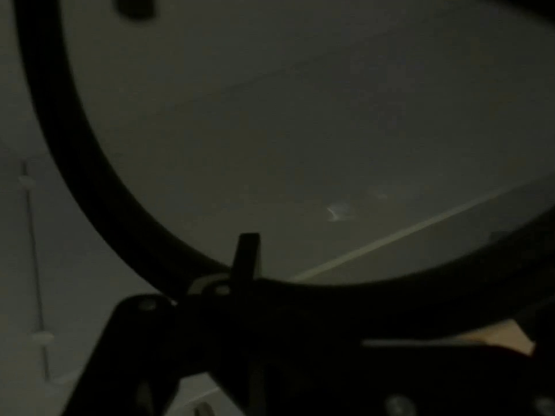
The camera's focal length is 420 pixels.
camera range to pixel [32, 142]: 40.6 centimetres
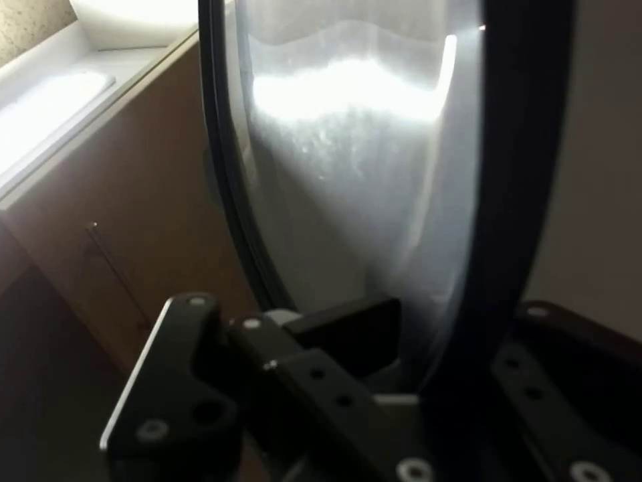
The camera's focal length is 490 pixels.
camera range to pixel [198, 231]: 64.1 centimetres
